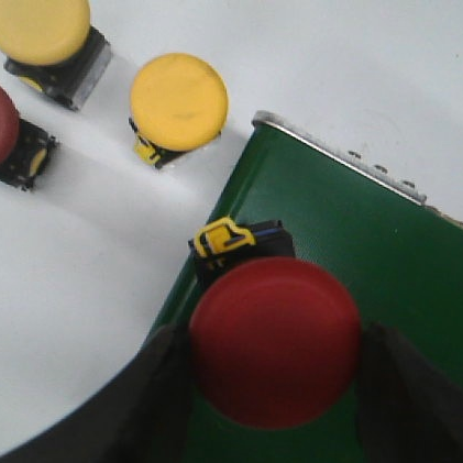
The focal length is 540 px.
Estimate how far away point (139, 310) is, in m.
0.279
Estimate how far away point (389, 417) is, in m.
0.105
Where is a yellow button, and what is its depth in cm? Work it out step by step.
Location: (178, 92)
Opposite edges: (179, 53), (179, 151)
Size in the image = 151 − 53 = 98 px
True size ≈ 3.8 cm
Distance from the camera = focal length × true size ÷ size in the image = 540 × 3.8 ÷ 98 = 20.9 cm
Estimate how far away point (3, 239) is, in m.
0.267
